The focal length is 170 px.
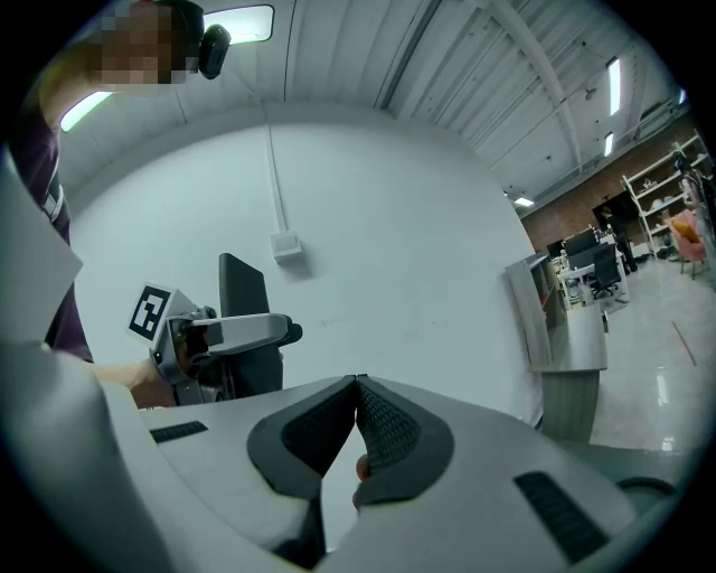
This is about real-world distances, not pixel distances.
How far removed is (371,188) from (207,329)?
76.6 cm

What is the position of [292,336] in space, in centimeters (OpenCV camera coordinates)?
(-8.6, 6.6, 20.9)

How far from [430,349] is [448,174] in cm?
108.3

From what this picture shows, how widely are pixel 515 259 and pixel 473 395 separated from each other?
0.935 meters

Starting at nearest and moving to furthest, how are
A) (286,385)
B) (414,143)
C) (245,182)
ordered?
(286,385) < (245,182) < (414,143)

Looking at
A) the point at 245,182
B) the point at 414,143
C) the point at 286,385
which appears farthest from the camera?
the point at 414,143

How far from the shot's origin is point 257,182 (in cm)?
54.8

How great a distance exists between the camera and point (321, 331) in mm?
494

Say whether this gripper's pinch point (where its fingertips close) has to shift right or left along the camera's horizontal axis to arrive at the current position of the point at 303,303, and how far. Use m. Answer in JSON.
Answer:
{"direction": "left", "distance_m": 0.159}

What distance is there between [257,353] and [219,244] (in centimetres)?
50.5

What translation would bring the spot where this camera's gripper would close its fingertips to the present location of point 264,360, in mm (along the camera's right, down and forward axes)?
(-99, 31, 61)

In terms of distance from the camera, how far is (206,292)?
1.370 ft

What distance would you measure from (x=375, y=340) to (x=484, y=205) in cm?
118.8

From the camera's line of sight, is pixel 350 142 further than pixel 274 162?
Yes

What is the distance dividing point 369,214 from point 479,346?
748 mm

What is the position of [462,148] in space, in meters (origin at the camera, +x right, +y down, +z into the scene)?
(0.973, -1.290, 1.167)

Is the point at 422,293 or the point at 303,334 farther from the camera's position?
the point at 422,293

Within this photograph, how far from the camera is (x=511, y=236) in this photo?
96.8 cm

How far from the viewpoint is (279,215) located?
21.19 inches

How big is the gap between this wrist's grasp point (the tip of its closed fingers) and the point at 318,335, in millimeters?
410

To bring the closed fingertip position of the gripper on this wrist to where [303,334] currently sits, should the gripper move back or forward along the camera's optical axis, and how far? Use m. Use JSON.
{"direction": "forward", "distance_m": 0.372}

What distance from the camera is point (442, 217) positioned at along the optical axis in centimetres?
77.0

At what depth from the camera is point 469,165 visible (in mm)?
1083

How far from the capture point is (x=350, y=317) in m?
0.529

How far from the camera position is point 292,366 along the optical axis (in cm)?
44.6

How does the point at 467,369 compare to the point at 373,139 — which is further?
the point at 373,139

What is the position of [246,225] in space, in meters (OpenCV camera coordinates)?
(-0.383, -0.209, 0.500)
